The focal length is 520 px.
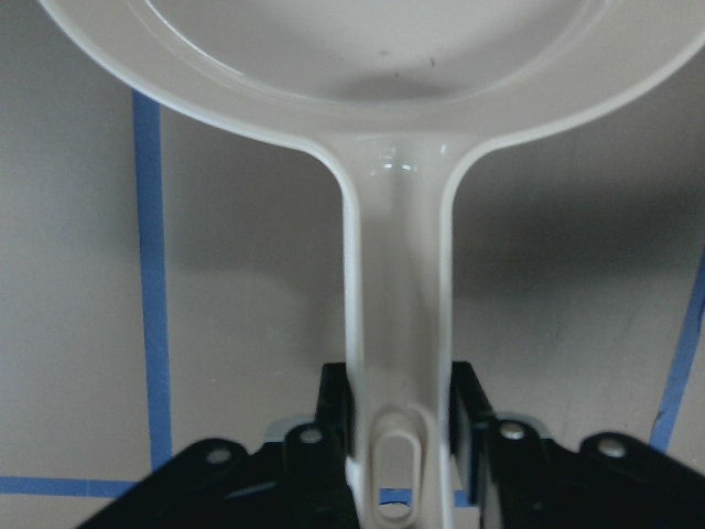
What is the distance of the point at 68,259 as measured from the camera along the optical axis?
0.210m

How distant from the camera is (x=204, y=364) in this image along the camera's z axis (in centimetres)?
22.6

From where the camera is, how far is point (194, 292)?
0.216m

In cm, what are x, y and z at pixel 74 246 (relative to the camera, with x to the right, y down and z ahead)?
(-11.7, -0.7, 20.9)

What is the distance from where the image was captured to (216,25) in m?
0.175

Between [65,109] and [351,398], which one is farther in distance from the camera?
[65,109]

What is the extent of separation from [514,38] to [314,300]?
0.128 metres

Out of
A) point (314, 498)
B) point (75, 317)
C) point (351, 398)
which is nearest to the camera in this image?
point (314, 498)

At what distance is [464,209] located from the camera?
0.211 m

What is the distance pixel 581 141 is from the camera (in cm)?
20.6

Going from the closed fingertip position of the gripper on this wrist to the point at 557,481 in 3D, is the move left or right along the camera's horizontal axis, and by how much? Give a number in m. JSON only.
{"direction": "right", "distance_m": 0.022}

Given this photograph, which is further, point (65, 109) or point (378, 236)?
point (65, 109)

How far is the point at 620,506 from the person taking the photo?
0.099 meters

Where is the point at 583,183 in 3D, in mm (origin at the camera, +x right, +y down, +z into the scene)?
(90, -32, 210)

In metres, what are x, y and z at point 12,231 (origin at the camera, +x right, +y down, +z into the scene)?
(-0.140, -0.012, 0.206)

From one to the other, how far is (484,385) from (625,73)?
0.466 ft

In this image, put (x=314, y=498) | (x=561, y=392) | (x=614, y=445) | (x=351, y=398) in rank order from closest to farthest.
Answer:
1. (x=314, y=498)
2. (x=614, y=445)
3. (x=351, y=398)
4. (x=561, y=392)

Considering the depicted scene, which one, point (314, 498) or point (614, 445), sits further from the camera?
point (614, 445)

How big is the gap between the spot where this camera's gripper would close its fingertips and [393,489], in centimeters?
5.6

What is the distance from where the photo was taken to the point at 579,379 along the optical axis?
0.777 ft

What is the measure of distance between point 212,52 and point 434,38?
0.259 ft

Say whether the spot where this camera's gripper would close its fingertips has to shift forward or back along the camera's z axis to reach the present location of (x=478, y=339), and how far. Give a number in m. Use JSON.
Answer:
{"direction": "forward", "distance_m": 0.070}

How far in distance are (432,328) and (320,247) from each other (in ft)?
0.263

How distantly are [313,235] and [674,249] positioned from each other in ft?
0.507

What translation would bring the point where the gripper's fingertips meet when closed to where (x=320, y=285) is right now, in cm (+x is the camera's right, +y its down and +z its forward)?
(-2.9, -2.9, 5.9)

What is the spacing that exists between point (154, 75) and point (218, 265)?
3.44 inches

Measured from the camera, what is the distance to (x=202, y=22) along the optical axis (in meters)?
0.174
